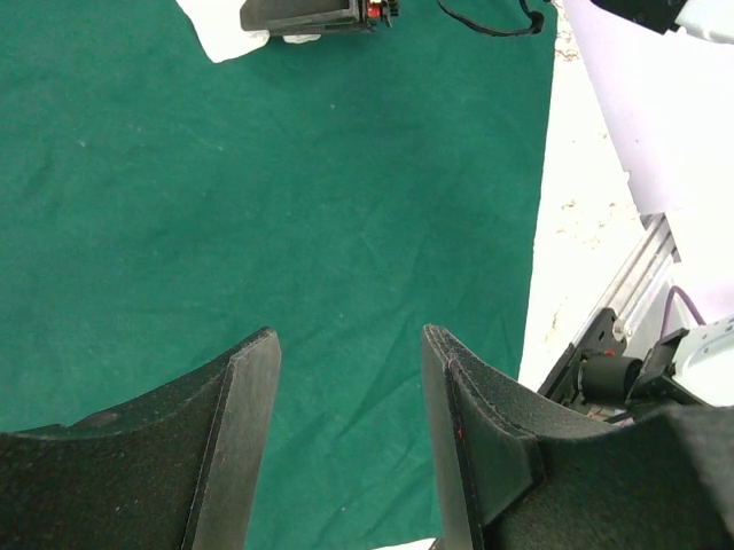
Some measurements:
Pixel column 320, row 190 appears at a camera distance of 349 millimeters.
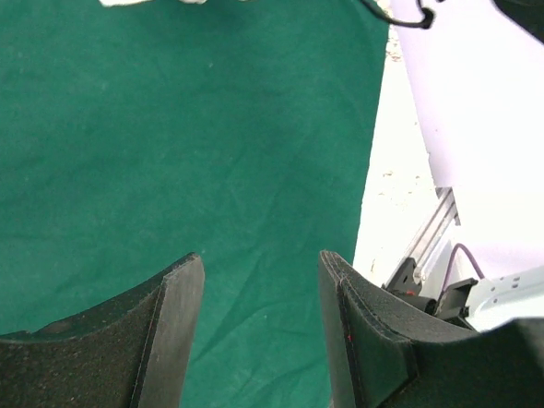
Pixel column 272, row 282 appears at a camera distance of 375 millimeters.
